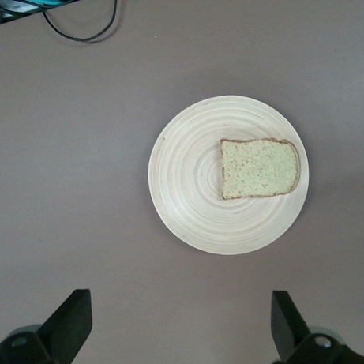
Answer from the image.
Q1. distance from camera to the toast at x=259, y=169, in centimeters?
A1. 56.8 centimeters

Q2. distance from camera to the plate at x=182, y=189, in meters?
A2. 0.601 meters

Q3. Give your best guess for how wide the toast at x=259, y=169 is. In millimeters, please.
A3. 143 millimeters

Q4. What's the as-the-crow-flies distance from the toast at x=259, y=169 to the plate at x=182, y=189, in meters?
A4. 0.152 meters

